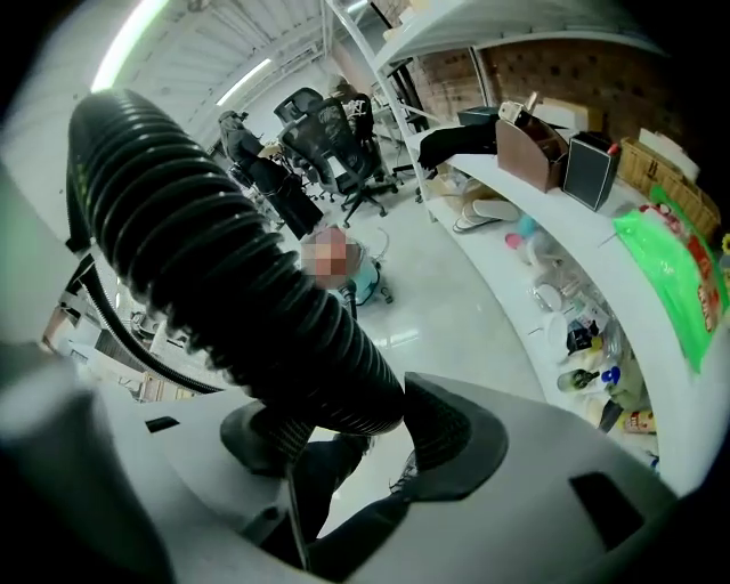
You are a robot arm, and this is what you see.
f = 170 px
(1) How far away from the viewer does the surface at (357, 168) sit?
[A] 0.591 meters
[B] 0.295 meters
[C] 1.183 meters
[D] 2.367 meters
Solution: C
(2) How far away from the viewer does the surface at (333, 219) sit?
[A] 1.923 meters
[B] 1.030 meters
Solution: A
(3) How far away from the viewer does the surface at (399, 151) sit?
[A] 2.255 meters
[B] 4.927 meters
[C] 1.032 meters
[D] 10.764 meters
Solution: A
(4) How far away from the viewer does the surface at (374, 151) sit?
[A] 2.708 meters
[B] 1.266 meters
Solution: B
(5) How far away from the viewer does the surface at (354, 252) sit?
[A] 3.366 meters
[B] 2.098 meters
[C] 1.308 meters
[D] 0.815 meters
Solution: D
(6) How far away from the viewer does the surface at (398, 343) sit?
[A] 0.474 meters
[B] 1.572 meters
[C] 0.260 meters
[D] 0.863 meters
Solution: D
